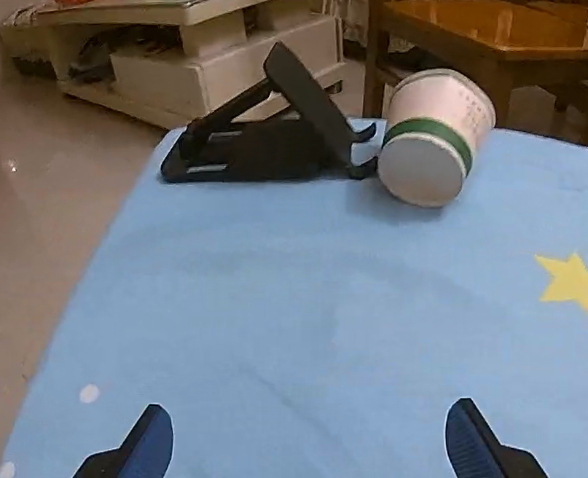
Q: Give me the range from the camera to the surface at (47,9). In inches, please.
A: Approximately 62.0 in
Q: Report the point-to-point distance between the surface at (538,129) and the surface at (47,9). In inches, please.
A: Approximately 79.1 in
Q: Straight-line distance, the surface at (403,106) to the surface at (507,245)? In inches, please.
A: Approximately 4.2 in
